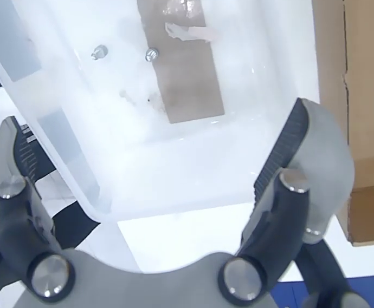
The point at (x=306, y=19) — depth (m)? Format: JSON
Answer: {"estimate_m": 0.23}
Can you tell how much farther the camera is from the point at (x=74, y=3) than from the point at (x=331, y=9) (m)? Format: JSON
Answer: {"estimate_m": 0.03}
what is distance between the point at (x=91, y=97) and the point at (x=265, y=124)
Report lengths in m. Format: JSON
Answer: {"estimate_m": 0.19}
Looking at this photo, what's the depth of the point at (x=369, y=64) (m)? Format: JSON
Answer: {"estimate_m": 0.25}
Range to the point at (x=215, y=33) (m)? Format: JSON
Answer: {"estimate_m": 0.24}
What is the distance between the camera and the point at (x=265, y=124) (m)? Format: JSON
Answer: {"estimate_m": 0.30}
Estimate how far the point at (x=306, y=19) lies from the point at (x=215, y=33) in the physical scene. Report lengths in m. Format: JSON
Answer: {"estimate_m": 0.08}
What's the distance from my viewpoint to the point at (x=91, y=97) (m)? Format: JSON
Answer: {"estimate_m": 0.28}
